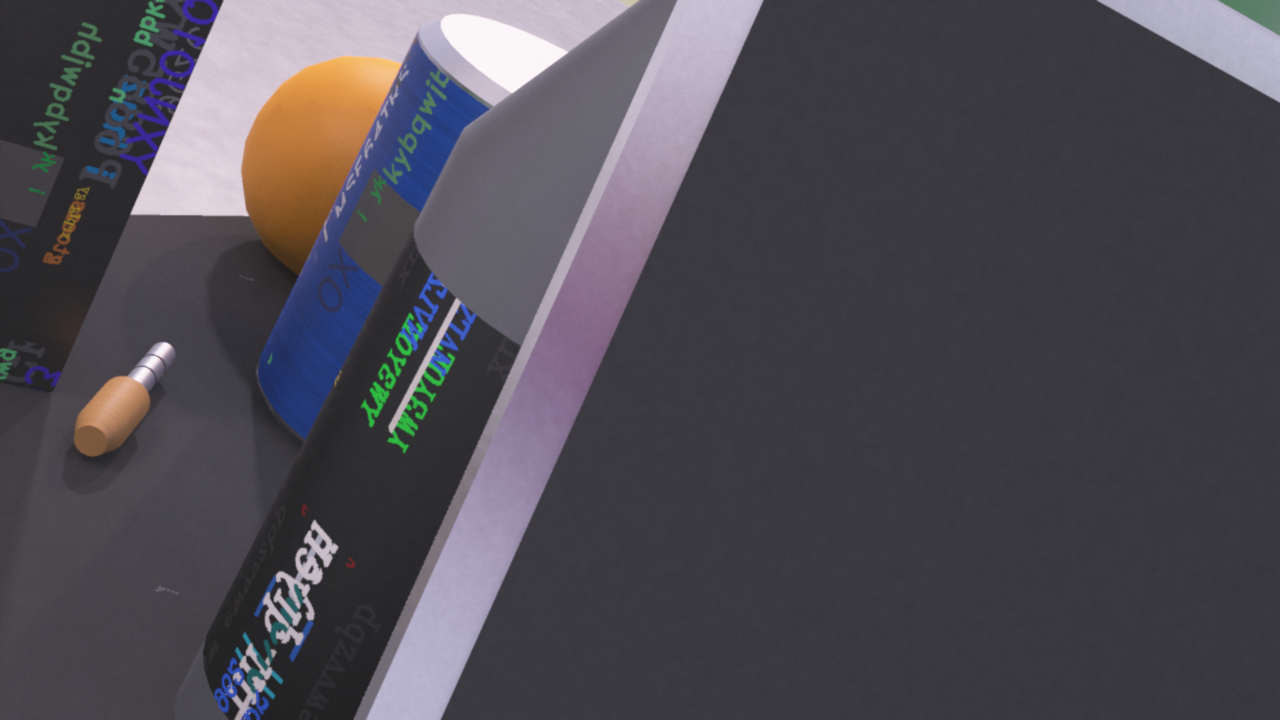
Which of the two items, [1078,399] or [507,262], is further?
[507,262]

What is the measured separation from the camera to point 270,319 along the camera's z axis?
49.8 centimetres

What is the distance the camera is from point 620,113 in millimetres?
276

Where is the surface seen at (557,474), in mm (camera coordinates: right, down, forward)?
(-11, 15, 226)

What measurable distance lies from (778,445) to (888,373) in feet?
0.060

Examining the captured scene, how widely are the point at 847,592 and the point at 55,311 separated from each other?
0.232 meters

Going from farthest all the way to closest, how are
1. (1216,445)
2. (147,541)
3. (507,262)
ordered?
1. (147,541)
2. (507,262)
3. (1216,445)

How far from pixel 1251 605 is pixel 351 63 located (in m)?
0.337

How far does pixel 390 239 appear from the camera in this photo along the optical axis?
420 mm

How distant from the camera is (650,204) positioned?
227 mm

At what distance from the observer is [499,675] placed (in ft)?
0.743

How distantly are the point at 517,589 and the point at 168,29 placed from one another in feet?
0.641

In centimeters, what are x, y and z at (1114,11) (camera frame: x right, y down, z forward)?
(6.6, -4.9, 24.0)

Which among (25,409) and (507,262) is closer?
(507,262)

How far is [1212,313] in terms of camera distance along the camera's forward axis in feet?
0.812

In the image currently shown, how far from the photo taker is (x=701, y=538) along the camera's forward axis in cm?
23.2

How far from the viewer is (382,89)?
1.648 ft
